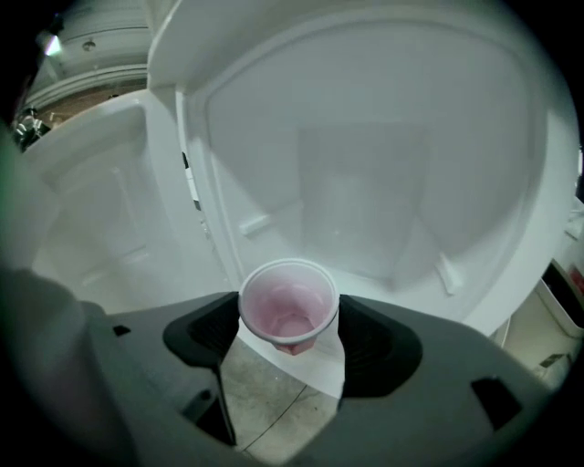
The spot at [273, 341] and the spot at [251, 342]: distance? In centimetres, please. 22.4 cm.
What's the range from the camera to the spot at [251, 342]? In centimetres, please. 21.0 cm.
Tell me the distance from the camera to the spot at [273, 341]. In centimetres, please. 6.1 cm.
